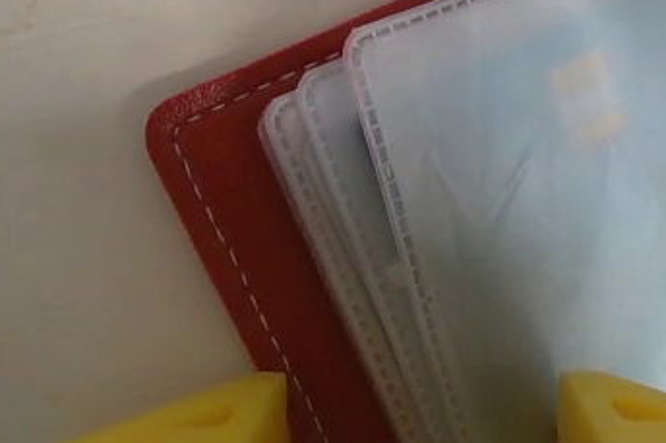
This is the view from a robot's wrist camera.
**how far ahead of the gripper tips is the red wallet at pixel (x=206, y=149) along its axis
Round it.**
Something like 1 cm.

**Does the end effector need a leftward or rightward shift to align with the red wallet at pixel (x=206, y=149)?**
Should be left.

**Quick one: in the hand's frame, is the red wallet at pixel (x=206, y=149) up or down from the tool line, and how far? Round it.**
You'd move 3 cm up.

